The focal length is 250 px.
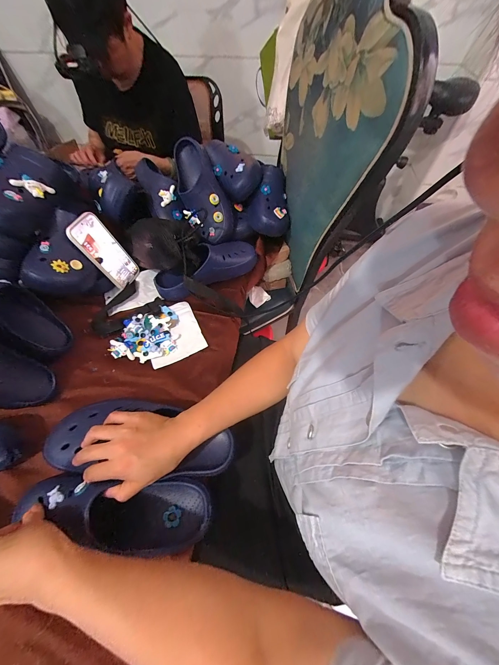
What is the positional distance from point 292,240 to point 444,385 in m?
0.657

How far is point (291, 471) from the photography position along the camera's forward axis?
0.334 metres

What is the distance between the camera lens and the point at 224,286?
25.41 inches

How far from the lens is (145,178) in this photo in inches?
24.70

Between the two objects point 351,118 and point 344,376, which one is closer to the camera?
point 344,376

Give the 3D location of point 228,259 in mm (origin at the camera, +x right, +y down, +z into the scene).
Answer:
(-51, -176, 596)

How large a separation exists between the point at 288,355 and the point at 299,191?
0.455m

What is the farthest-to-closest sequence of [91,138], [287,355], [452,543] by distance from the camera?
[91,138] → [287,355] → [452,543]

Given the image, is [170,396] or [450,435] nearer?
[450,435]

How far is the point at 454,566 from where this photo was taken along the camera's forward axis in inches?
4.79

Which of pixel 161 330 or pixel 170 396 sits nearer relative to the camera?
pixel 170 396

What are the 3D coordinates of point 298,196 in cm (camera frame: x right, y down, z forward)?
(12.8, -34.9, 63.2)

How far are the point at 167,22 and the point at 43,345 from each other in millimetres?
1490

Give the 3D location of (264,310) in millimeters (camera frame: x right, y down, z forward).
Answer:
(50, -70, 788)

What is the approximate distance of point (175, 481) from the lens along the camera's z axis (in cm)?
35.8

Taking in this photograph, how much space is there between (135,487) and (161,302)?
38.9cm

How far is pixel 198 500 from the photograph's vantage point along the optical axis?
0.359 meters

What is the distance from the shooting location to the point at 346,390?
24.8 centimetres

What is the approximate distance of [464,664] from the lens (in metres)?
0.119

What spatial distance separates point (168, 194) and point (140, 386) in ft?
1.609

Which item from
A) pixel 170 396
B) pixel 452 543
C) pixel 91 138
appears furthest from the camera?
pixel 91 138

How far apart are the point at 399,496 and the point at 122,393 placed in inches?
18.35

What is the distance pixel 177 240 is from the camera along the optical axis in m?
0.530
